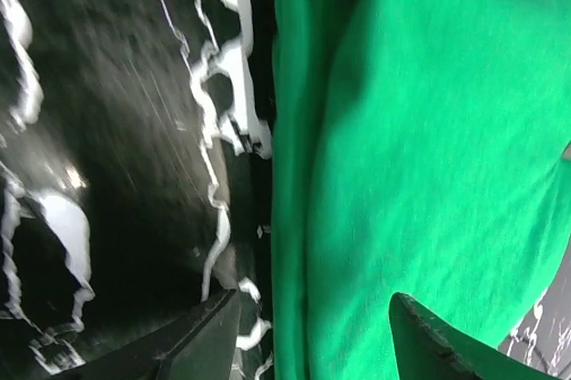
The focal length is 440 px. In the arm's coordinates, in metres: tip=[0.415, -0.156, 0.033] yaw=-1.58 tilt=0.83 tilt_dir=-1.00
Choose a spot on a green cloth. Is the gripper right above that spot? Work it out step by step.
Green cloth: at (435, 93)
Going straight down, the gripper lands at: (299, 295)
Offset right in the image ~ 0.058 m
Offset up in the image ~ 0.065 m
Image right, in the arm's axes = (cos(yaw), sin(yaw)) = (cos(-1.58), sin(-1.58)) = (-0.009, -1.000)
Image up, in the arm's axes = (-sin(yaw), cos(yaw)) = (1.000, -0.009)
Move = offset right * image right + offset up * image up = 0.058 * (-0.009, -1.000) + 0.065 * (1.000, -0.009) = (0.064, -0.059) m
New position = tip + move = (0.415, -0.156) + (0.064, -0.059) = (0.479, -0.215) m
Distance to move = sqrt(0.064**2 + (-0.059)**2) = 0.087 m
Lined up (within 0.02 m)? 0.087 >= 0.02, so no
